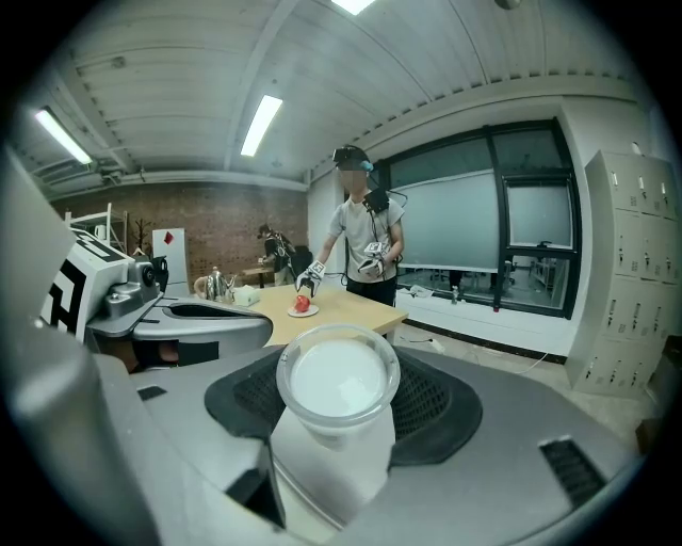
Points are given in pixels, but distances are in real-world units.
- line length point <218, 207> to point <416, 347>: 388.1 centimeters
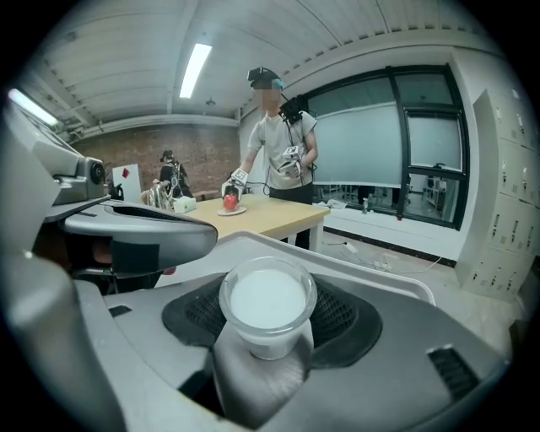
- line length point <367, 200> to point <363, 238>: 53.3 centimeters
